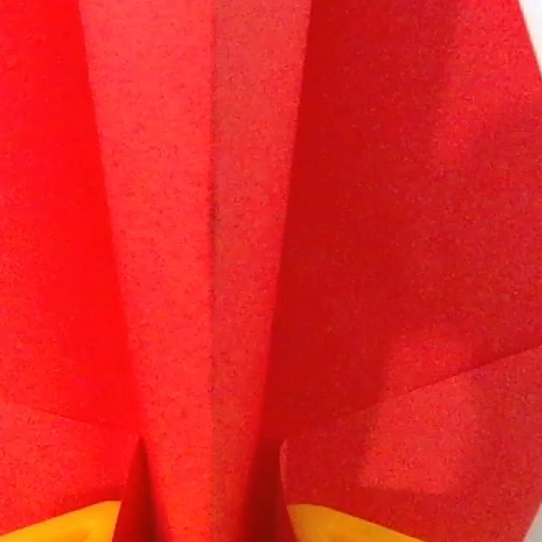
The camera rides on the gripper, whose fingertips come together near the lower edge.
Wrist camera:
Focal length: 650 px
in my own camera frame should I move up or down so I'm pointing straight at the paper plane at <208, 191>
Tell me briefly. Up, in its own frame.
